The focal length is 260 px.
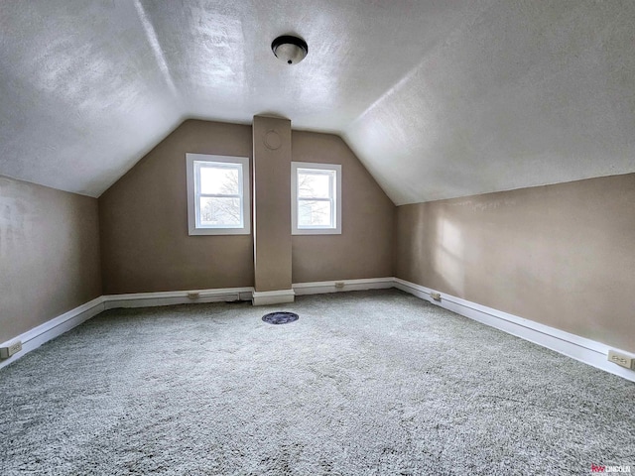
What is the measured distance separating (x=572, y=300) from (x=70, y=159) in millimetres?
4707

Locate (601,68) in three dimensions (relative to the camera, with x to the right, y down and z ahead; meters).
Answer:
(1.64, -0.98, 1.47)

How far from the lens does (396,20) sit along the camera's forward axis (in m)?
1.79

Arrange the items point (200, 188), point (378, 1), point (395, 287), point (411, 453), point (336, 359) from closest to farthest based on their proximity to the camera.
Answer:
point (411, 453), point (378, 1), point (336, 359), point (200, 188), point (395, 287)

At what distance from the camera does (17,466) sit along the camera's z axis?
1.16 metres

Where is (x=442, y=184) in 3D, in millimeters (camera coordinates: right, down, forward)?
(1620, -690, 3326)

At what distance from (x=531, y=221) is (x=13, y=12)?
394cm

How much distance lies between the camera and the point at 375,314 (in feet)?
10.6

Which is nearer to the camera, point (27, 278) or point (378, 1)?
point (378, 1)

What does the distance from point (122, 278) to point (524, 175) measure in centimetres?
484

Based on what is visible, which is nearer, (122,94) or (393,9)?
(393,9)

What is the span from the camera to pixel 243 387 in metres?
1.75

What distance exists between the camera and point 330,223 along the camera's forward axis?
171 inches

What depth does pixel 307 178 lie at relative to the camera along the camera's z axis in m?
4.24

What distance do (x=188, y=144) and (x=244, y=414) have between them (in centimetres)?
348

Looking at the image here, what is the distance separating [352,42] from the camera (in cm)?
204

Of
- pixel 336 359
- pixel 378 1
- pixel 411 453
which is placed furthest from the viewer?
pixel 336 359

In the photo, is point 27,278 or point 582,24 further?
point 27,278

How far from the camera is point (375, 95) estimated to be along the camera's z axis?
112 inches

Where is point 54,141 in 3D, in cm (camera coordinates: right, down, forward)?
(-221, -81, 214)

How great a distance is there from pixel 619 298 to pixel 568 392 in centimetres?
84

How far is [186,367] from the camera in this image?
2.00 m

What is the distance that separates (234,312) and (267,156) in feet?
7.12
